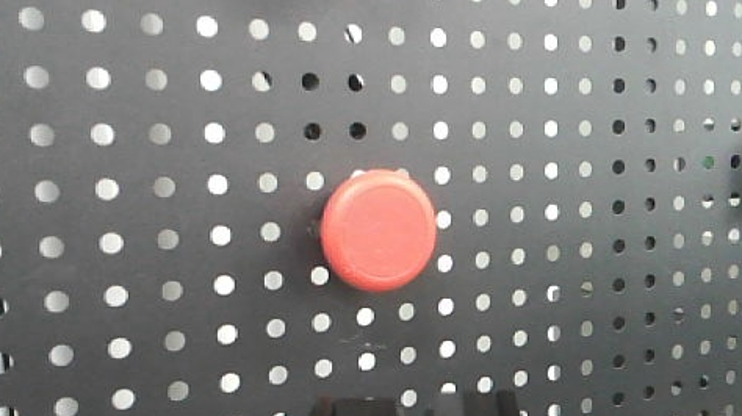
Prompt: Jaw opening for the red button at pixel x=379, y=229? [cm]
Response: roughly 3.8 cm

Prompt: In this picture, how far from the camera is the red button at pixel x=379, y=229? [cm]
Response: roughly 24.9 cm

